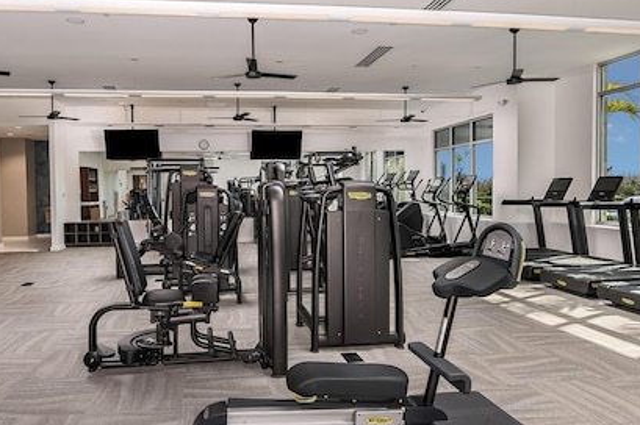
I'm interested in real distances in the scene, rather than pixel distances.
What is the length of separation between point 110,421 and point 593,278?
5.74m

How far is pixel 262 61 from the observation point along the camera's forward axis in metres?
7.76

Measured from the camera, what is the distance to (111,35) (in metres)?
5.93

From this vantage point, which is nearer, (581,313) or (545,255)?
(581,313)

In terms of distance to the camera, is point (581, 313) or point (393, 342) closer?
point (393, 342)

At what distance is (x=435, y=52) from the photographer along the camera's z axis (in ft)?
24.7

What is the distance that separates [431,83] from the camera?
10180 millimetres

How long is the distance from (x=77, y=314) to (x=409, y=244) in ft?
20.7

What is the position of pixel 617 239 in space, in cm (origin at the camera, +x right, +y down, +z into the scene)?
(494, 43, 839)

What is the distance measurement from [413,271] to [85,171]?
831 centimetres

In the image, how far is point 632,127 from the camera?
27.2 feet

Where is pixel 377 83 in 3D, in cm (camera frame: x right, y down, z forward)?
(121, -279, 991)

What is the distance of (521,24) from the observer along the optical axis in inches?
173

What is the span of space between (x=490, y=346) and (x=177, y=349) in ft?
8.72

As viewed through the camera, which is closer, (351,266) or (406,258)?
(351,266)

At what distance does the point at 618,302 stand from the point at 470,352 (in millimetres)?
2530

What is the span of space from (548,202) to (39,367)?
7449mm

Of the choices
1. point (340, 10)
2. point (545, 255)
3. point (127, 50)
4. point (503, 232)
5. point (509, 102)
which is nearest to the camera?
point (503, 232)

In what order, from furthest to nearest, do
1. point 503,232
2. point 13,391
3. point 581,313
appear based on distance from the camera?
point 581,313, point 13,391, point 503,232

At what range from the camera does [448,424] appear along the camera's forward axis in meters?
2.70

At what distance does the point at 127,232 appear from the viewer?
335 cm

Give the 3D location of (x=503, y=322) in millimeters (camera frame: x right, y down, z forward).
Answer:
(1808, 1093, 4934)

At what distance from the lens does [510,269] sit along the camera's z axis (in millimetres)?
2255
